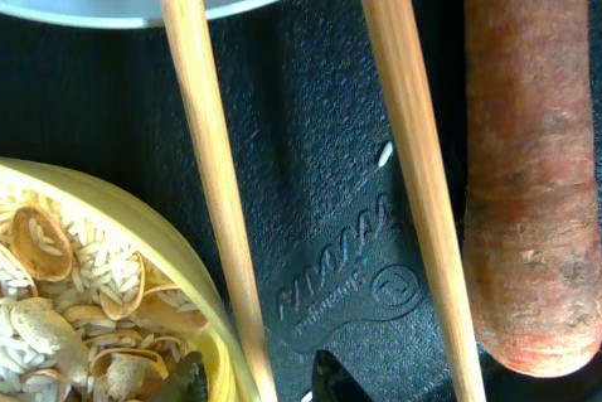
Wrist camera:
Query: To aim at the chopstick at pixel (442, 276), where should the TCP go, across and up or down? Reply in plain English.
Result: 3.6 cm to the right and 2.8 cm up should do it.
